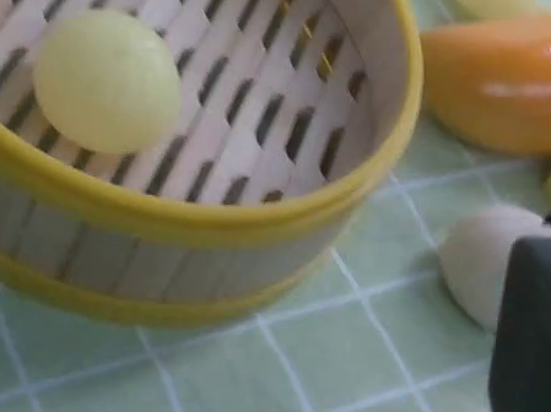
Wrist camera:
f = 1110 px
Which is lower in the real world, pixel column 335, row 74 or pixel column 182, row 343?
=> pixel column 182, row 343
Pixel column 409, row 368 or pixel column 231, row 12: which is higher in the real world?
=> pixel column 231, row 12
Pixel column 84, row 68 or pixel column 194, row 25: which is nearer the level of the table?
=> pixel column 194, row 25
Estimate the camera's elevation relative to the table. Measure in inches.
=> 13.5
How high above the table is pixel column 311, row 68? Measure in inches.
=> 1.3
